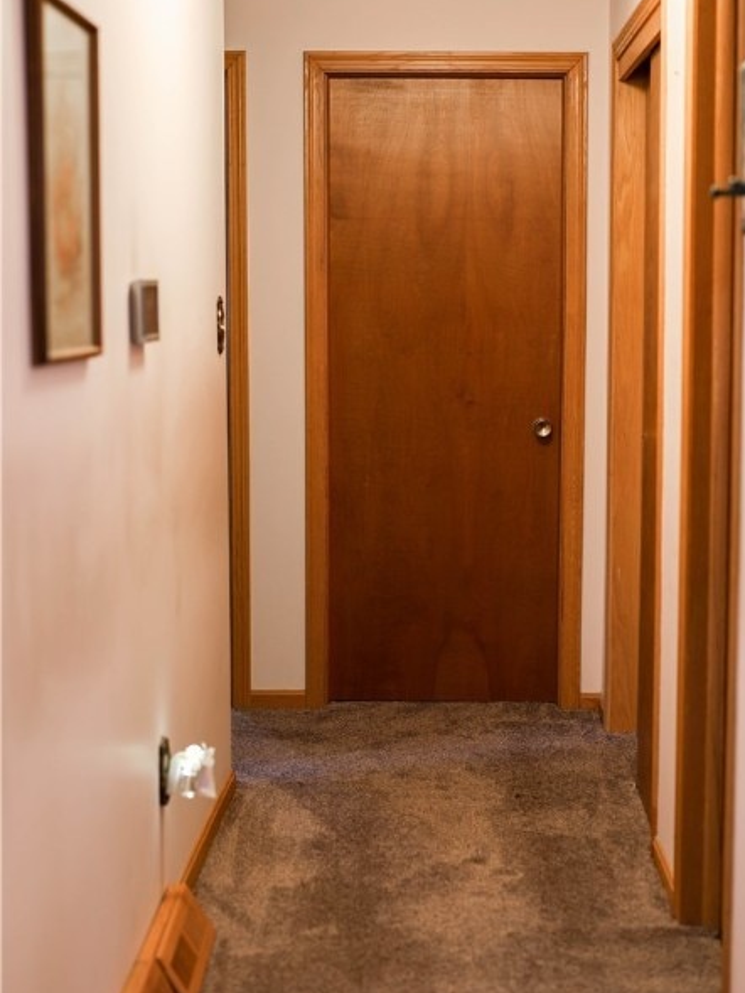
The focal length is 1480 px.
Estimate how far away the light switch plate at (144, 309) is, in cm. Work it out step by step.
Edge pixels: (142, 279), (143, 346)
True span ~ 12.1 cm
Apparent span = sqrt((143 - 142)**2 + (346 - 279)**2) = 67 px
Distance from the camera = focal length * true span / apparent span = 1480 * 12.1 / 67 = 267.3 cm
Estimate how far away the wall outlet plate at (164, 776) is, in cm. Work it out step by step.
Edge pixels: (164, 736), (164, 807)
True span ~ 14.1 cm
Apparent span = 807 - 736 = 71 px
Distance from the camera = focal length * true span / apparent span = 1480 * 14.1 / 71 = 293.9 cm
